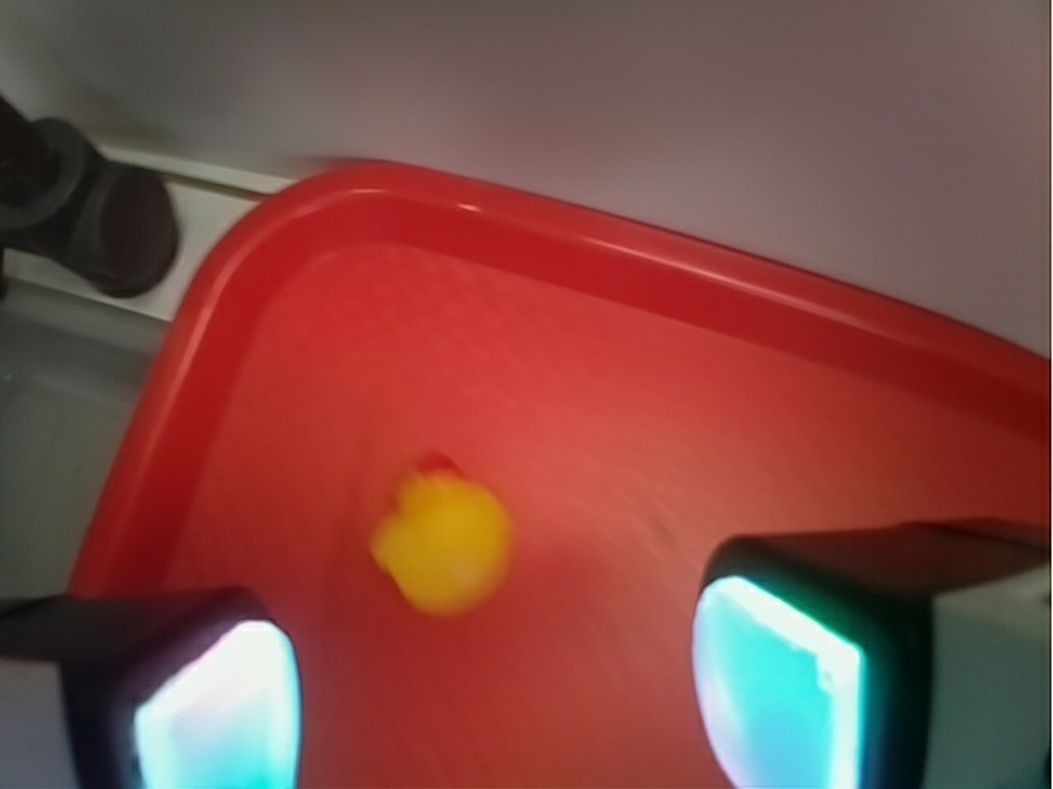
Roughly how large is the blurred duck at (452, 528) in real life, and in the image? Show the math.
True span ≈ 3.4 cm
Endpoints: (403, 596), (484, 486)
Span in pixels = √((484 − 403)² + (596 − 486)²) = 137 px
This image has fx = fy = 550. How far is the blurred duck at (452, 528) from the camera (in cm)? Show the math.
Depth = focal length × true span / span in pixels = 550 × 3.4 / 137 = 13.6 cm
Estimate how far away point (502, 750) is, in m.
0.141
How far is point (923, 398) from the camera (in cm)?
16.2
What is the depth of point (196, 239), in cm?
18.4
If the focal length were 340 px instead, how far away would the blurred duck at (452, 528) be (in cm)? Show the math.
Depth = focal length × true span / span in pixels = 340 × 3.4 / 137 = 8.4 cm
